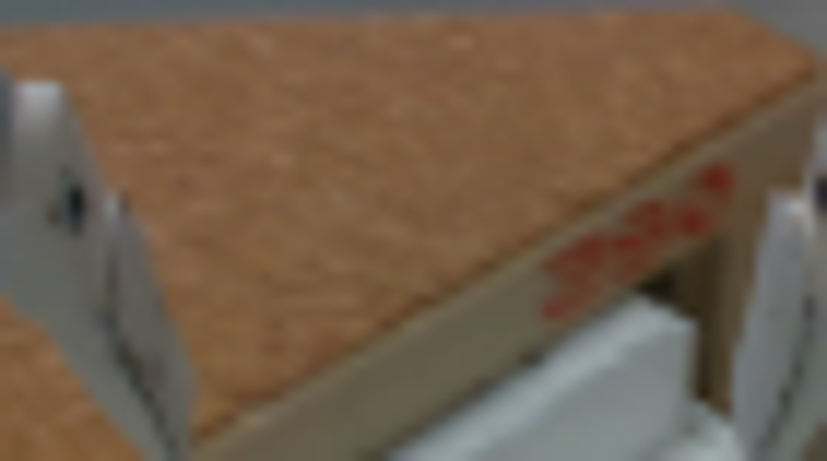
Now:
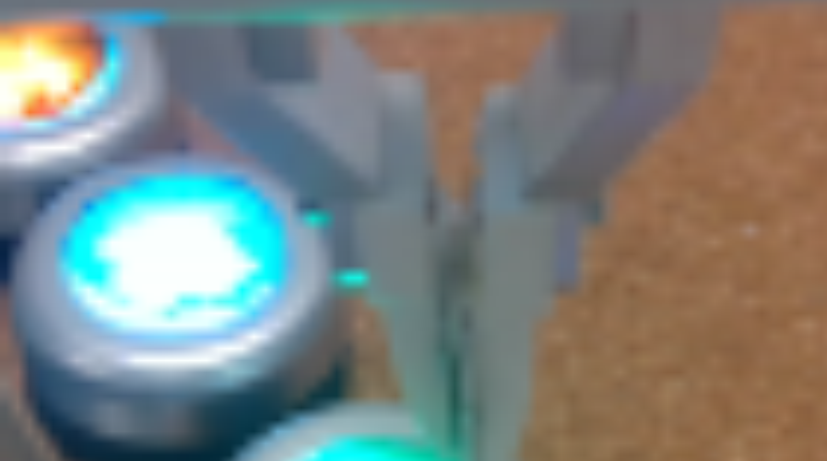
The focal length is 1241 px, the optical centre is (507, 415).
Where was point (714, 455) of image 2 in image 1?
out of view
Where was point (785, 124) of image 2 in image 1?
[113, 161]
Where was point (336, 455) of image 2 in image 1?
out of view
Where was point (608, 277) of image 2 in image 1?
out of view
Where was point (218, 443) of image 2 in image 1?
out of view
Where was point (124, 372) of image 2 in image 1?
out of view
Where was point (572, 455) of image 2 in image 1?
out of view
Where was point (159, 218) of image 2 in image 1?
out of view
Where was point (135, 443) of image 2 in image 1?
out of view
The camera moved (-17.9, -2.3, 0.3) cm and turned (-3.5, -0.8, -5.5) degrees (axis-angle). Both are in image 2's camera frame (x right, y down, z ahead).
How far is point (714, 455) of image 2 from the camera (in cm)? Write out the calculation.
Same point in image 1: out of view, so can't triangulate
Estimated depth ≈ 28.4 cm
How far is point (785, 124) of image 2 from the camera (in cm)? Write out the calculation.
Same point in image 1: (113, 161)
Lens distortion: small
Without the rotation = (113, 161) rotated by (3.5, 0.8, 5.5) degrees = (156, 46)
Disparity in x = 156 - 785 = -629 px
Pixels from centre = 156 - 507 = -351 px
Depth = (focal length × move right - pixels from centre × move ahead) / disparity = (1241 × (-17.9) - (-351) × 0.3) / (-629) = (-22213.9 - (-105.3)) / (-629) = -22108.6 / (-629) = 35.1 cm
